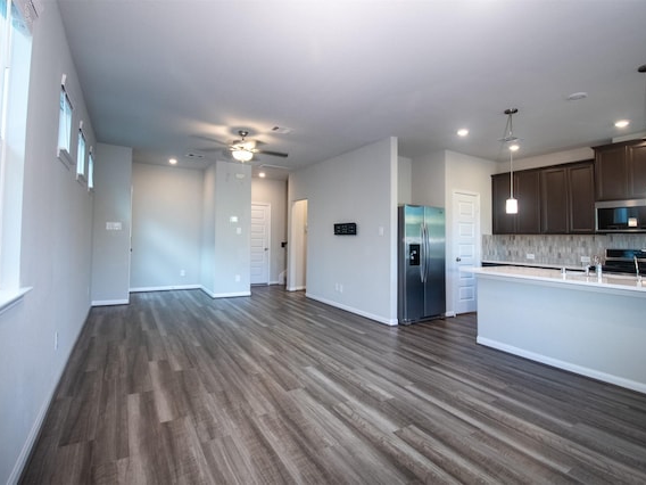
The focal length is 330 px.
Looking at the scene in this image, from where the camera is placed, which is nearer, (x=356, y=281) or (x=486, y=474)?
(x=486, y=474)

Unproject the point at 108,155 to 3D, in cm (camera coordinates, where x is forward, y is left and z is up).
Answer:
(579, 381, 155)

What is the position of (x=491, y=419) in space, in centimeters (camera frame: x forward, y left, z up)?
(235, -122, -128)

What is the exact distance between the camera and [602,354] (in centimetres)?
308

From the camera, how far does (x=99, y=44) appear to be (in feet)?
9.12

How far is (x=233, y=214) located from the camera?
6.84 m

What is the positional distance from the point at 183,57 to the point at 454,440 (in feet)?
12.1

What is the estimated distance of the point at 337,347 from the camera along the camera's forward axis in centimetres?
386

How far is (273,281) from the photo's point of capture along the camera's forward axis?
29.4 feet

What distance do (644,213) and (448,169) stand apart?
8.81 ft

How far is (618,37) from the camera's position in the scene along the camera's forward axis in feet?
8.26

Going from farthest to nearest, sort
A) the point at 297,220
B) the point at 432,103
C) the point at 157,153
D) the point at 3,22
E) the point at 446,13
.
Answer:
1. the point at 297,220
2. the point at 157,153
3. the point at 432,103
4. the point at 446,13
5. the point at 3,22

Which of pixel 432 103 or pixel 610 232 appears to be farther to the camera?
pixel 610 232

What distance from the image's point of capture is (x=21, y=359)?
72.0 inches

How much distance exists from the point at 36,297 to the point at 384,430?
8.23ft

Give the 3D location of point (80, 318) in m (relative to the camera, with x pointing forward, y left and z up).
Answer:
(4.26, 3.17, -0.99)

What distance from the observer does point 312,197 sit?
6954 mm

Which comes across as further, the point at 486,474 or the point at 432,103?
the point at 432,103

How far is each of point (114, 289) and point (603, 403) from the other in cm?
692

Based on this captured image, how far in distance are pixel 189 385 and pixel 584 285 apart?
379 cm

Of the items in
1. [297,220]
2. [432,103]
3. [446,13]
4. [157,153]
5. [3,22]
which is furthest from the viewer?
[297,220]

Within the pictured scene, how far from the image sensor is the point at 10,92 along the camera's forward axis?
5.75 ft

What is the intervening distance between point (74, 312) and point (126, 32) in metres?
3.07
